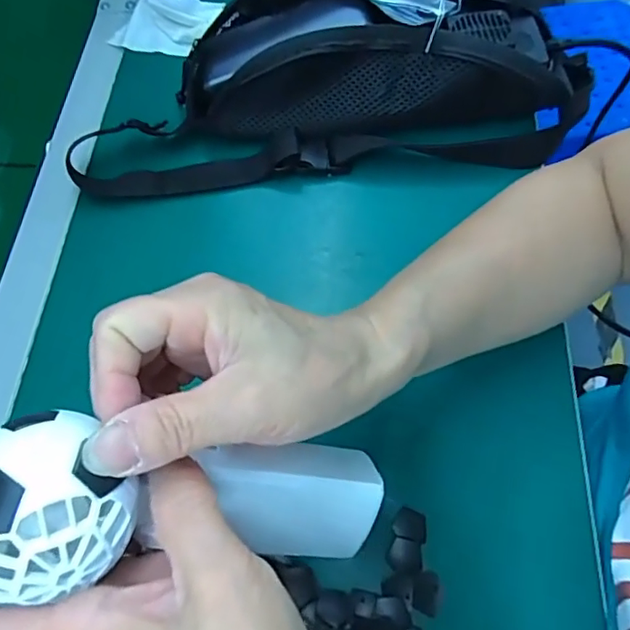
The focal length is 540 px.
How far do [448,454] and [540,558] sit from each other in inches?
2.57

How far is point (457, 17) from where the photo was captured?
37.3 centimetres

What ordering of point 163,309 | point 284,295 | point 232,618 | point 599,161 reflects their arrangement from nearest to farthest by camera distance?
point 232,618 → point 163,309 → point 599,161 → point 284,295

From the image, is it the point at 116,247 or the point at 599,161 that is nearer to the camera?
the point at 599,161

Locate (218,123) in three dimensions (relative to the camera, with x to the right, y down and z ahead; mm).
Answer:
(-73, -145, 391)

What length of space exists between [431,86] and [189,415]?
0.296 m

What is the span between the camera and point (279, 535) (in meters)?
0.241

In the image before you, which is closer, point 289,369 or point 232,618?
point 232,618

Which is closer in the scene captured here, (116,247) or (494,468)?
(494,468)

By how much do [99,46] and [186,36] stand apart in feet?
0.292

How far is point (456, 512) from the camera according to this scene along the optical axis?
31.5 centimetres

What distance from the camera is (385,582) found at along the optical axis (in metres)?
0.303

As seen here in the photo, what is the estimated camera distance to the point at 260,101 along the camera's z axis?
0.384 meters

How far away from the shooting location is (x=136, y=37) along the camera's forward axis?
45.3 centimetres

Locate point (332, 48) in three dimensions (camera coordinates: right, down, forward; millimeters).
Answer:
(11, -182, 354)

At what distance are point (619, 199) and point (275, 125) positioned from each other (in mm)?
229

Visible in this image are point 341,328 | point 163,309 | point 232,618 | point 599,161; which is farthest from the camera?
point 599,161

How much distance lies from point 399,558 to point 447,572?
2.5 centimetres

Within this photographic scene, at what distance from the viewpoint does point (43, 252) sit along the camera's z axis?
0.391m

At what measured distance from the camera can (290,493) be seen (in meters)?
0.233

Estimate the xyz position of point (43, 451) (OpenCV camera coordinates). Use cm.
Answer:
(-9.0, 4.5, 17.7)

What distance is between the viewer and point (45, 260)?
1.271ft

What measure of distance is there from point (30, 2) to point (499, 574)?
2.371 feet
